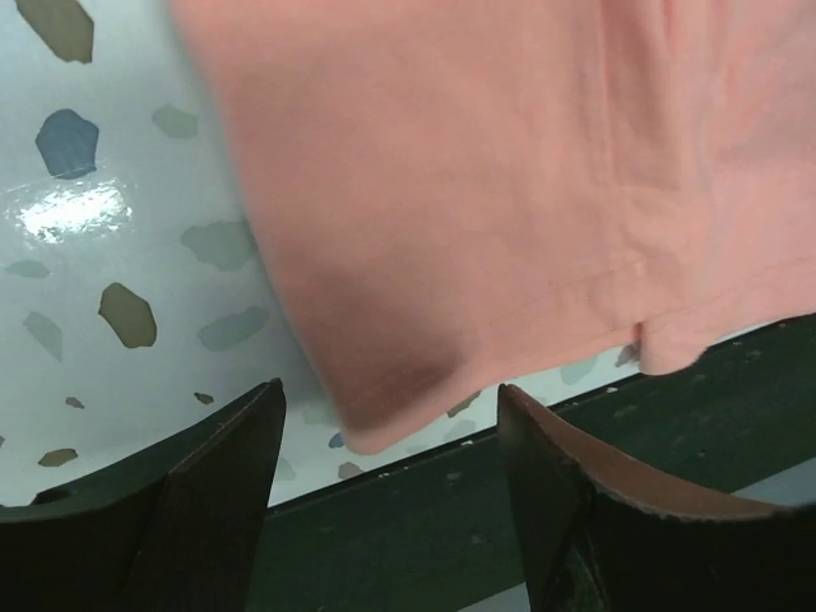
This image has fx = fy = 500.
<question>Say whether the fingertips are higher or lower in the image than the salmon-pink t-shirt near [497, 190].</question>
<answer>Lower.</answer>
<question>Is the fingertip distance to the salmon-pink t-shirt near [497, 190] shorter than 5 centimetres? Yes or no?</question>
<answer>No.</answer>
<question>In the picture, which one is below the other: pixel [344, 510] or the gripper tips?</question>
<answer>Pixel [344, 510].</answer>
